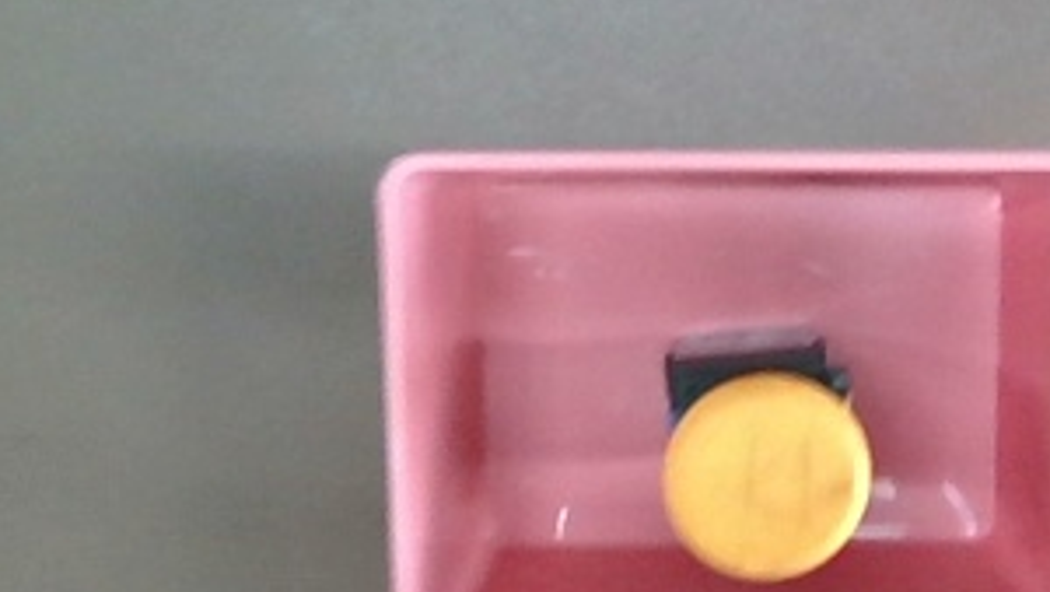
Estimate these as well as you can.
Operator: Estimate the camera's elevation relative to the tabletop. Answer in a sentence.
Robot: The camera is at 0.330 m.
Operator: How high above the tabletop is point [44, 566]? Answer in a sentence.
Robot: It's 0.000 m up.
